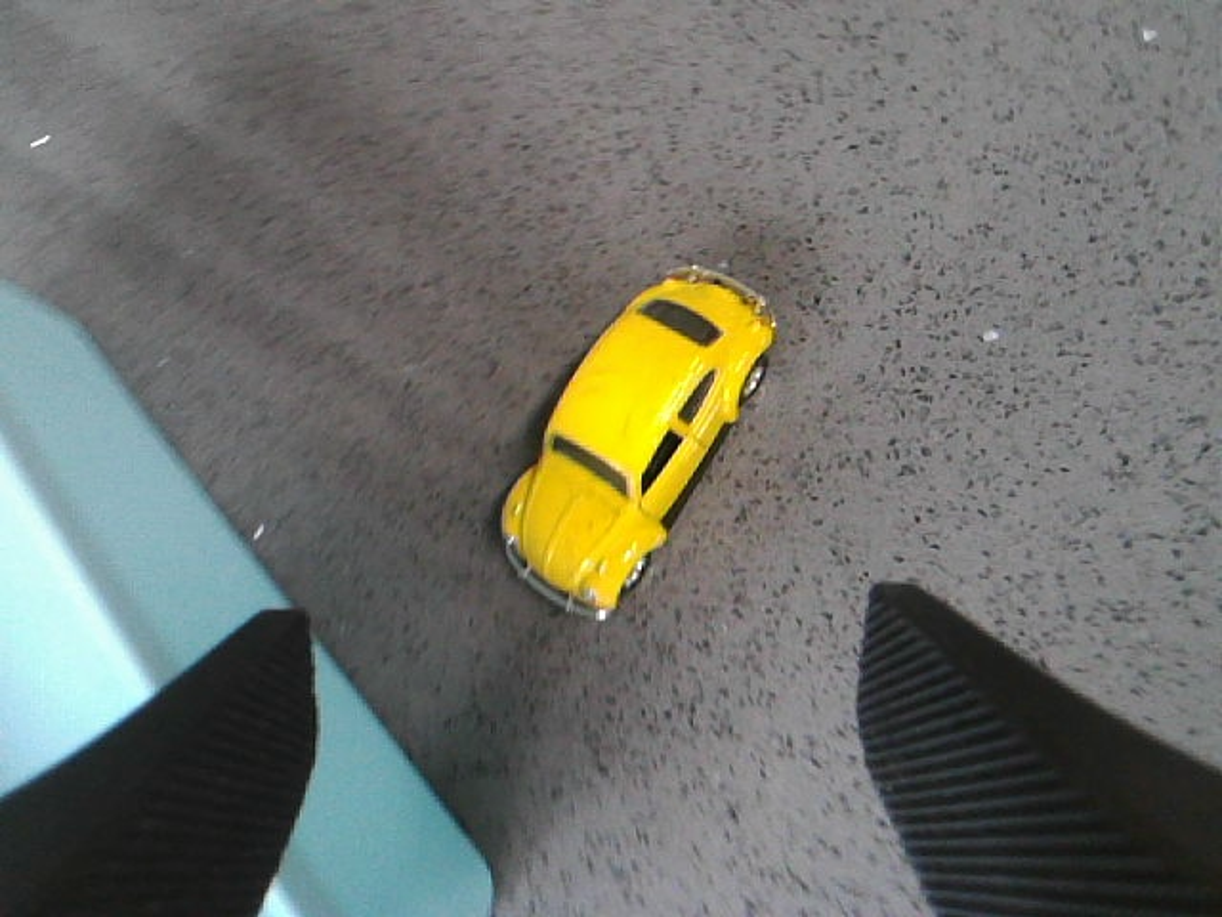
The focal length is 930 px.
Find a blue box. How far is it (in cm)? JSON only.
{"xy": [115, 612], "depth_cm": 23.3}
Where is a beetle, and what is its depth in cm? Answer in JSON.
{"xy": [640, 436], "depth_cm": 26.5}
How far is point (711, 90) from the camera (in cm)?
33.1
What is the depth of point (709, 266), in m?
0.31
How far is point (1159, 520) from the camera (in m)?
0.25
